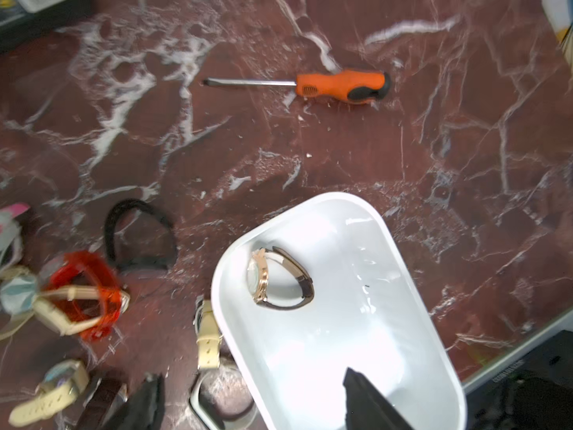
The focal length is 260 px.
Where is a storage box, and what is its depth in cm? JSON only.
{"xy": [347, 326], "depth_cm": 28.6}
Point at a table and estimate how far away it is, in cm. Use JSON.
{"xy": [285, 142], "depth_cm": 29.2}
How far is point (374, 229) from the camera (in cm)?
23.0
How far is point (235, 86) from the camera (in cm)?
28.8
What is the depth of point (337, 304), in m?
0.285
